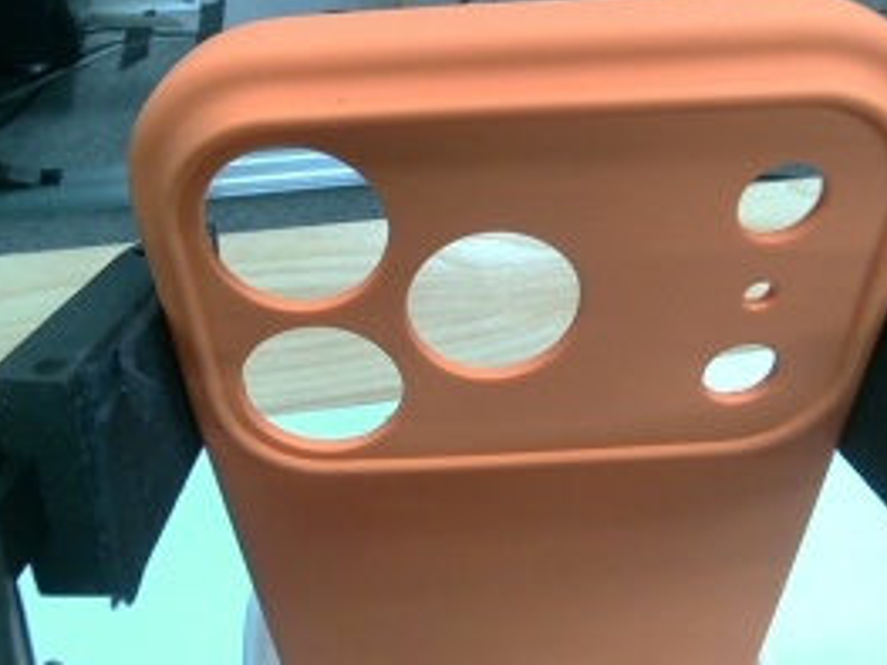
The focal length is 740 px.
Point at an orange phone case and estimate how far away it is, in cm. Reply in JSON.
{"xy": [564, 518], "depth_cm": 9.1}
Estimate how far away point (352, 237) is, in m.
0.342
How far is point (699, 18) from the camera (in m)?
0.064
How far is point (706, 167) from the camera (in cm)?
6.8
